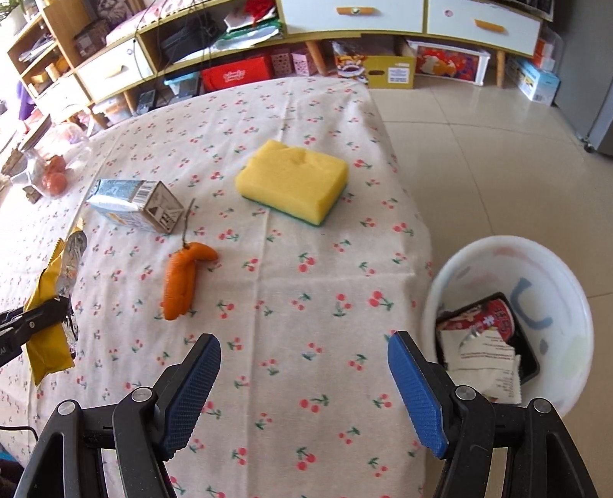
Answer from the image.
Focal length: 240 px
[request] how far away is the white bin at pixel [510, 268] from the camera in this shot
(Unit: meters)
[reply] I'd say 0.239 meters.
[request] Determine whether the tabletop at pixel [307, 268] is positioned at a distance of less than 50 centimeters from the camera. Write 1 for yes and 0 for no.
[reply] 1
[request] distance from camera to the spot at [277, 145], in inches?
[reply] Its depth is about 9.6 inches.
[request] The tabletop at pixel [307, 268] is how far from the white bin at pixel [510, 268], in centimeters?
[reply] roughly 22.1 centimeters
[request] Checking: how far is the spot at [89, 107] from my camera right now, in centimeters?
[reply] Roughly 80.2 centimeters.
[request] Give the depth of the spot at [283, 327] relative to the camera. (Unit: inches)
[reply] 7.7 inches or so.
